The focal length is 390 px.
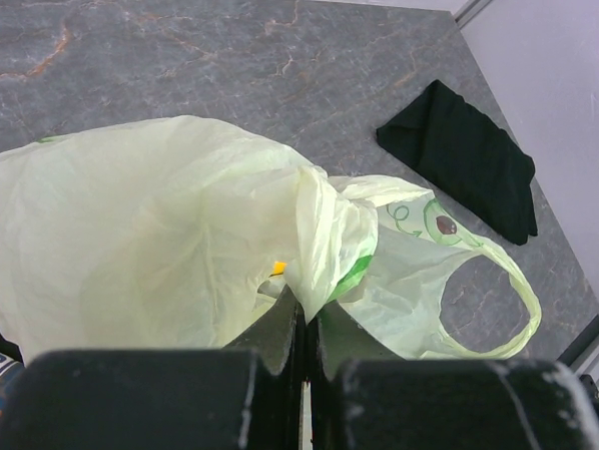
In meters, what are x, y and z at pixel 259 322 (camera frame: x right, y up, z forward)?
(-0.010, -0.024, 0.097)

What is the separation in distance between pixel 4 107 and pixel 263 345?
419 mm

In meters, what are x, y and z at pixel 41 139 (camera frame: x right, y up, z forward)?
(-0.245, 0.081, 0.380)

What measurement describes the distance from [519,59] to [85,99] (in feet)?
2.639

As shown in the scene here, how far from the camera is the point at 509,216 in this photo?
673mm

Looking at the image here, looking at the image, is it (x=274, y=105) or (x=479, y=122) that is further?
(x=479, y=122)

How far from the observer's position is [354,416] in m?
0.032

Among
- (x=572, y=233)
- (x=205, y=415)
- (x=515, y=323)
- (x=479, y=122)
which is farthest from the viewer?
(x=572, y=233)

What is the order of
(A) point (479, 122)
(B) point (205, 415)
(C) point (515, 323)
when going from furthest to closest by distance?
(A) point (479, 122) > (C) point (515, 323) > (B) point (205, 415)

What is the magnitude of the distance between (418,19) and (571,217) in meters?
0.508

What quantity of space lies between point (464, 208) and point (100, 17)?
57.6cm

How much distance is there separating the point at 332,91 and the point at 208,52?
0.607 ft

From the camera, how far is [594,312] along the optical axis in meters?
0.738

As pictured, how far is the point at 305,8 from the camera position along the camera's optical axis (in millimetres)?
621

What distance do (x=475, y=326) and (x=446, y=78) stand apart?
0.470 metres

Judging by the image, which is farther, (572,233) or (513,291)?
(572,233)

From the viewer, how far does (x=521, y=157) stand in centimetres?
73.8

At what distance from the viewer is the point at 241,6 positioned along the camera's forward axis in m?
0.559

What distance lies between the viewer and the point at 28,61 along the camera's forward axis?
1.305ft

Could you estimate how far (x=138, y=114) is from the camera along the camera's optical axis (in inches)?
17.08

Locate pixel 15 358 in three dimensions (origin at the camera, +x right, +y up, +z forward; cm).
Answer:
(-21.0, -9.9, 29.3)

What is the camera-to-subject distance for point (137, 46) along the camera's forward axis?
46.1 cm

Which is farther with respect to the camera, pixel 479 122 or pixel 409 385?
pixel 479 122
